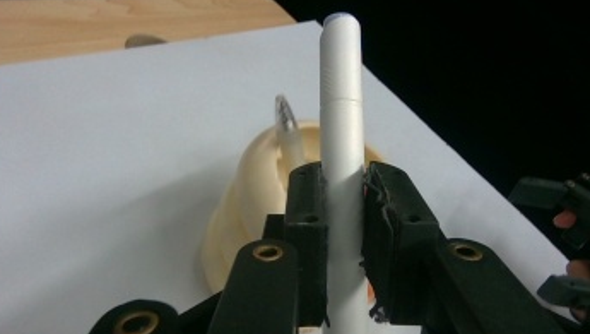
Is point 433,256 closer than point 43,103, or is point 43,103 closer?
point 433,256

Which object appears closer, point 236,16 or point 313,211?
point 313,211

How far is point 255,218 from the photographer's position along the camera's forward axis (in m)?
0.170

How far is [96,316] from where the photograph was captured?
0.191m

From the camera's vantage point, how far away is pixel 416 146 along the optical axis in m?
0.446

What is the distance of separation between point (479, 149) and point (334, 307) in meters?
0.808

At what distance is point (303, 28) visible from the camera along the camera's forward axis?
19.93 inches

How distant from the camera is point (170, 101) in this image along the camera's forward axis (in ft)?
1.017

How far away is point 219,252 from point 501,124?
72.0 centimetres

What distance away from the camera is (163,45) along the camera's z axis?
0.351 m

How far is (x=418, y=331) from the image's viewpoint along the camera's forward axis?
10.77 inches

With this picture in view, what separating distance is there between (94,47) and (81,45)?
1.1cm

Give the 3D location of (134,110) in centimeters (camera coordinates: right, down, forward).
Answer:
(-12.2, -4.3, 28.8)

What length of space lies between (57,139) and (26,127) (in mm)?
18

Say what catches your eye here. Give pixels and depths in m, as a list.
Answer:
- smooth white plastic pen [341,148]: 0.090 m

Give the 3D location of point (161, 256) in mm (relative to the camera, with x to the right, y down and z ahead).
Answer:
(-81, 54, 226)

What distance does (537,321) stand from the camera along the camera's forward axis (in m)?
0.050

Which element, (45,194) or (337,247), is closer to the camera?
(337,247)
